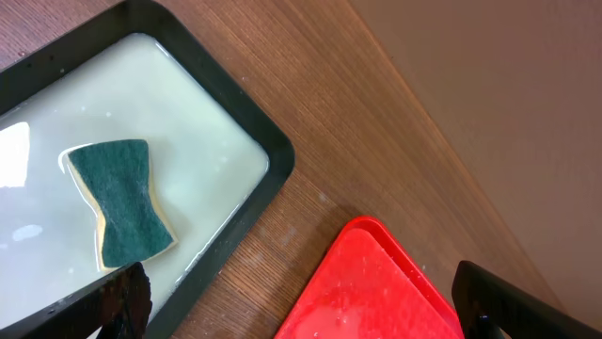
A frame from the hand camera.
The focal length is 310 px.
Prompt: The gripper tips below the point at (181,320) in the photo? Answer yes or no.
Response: no

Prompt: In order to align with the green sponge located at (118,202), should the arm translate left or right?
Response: left

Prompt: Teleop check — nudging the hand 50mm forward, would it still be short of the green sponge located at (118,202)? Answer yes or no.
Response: yes

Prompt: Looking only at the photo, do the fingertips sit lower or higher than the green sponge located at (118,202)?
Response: lower

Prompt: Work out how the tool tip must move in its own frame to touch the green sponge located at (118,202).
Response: left: 128mm; down: 41mm; forward: 109mm

